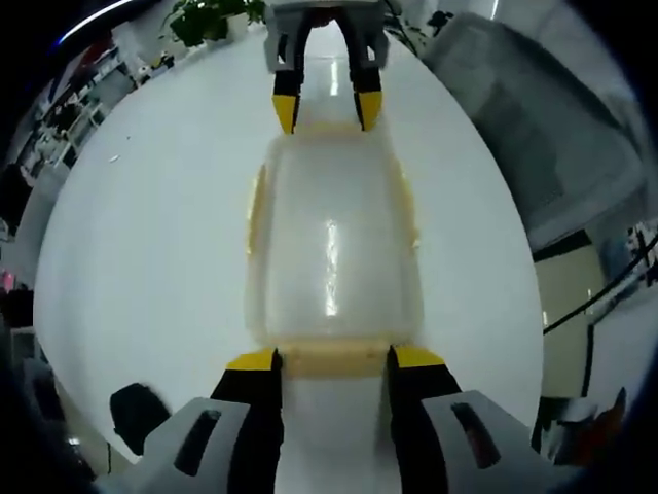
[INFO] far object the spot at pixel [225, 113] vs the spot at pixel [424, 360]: spot at pixel [225, 113]
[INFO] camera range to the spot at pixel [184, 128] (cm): 22
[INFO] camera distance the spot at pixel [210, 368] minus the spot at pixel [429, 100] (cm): -11
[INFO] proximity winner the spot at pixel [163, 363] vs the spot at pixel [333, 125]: spot at pixel [163, 363]
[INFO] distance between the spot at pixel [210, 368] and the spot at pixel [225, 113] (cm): 29
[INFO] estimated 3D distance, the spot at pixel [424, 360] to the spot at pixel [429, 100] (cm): 30
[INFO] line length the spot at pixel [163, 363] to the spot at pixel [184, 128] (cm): 29
